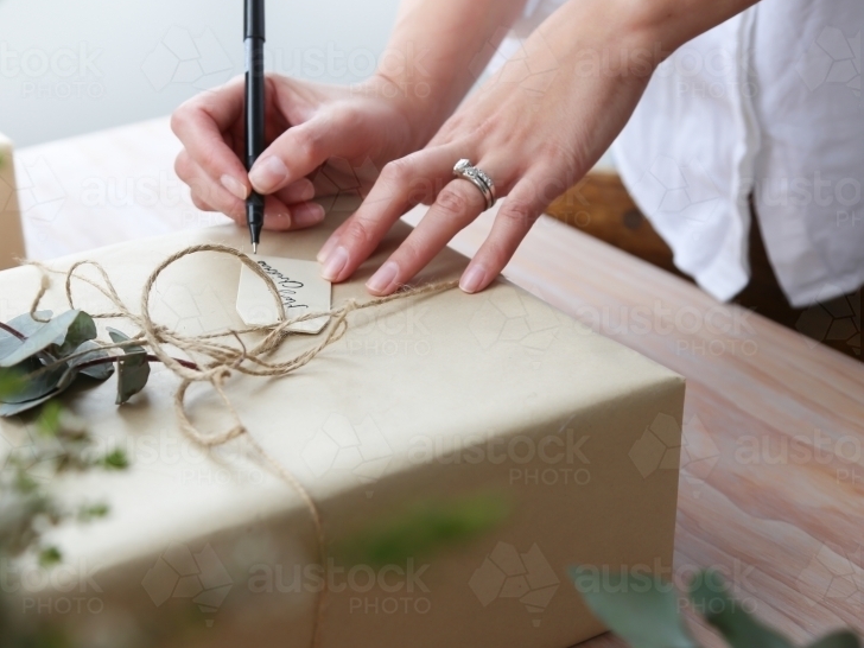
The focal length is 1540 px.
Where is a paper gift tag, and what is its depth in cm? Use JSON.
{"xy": [290, 290], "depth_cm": 64.9}
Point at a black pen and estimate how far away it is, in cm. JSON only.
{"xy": [253, 81], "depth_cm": 75.2}
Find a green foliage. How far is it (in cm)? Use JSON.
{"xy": [55, 360], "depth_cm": 56.9}
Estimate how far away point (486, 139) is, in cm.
73.8
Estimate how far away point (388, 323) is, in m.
0.623
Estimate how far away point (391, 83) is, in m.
0.826
